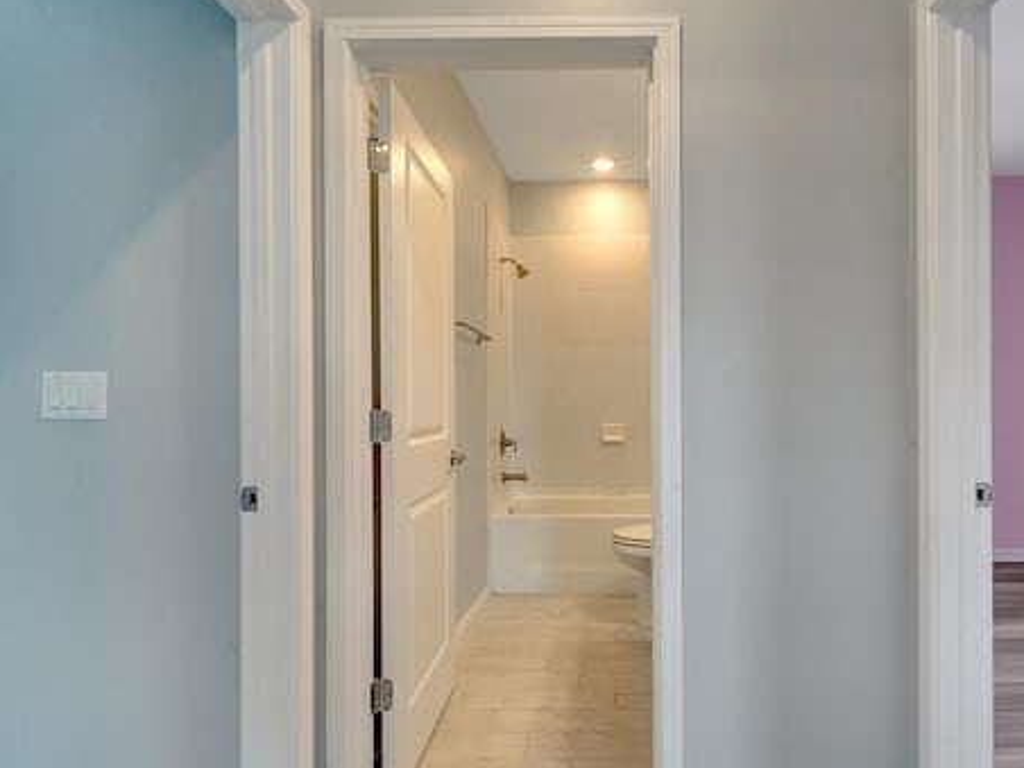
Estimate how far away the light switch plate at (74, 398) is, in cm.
183.4
